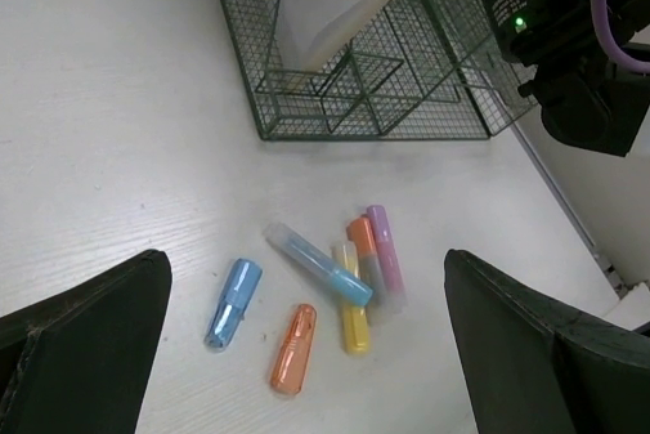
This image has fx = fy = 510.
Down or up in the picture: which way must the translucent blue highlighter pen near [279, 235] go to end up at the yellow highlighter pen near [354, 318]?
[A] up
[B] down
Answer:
B
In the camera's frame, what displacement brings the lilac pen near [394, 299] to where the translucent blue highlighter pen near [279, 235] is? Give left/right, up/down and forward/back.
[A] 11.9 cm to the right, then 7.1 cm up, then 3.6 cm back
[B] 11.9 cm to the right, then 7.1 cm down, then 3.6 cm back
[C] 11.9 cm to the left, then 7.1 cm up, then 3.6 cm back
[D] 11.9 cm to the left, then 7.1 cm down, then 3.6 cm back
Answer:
C
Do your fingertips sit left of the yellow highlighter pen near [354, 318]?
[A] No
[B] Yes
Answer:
B
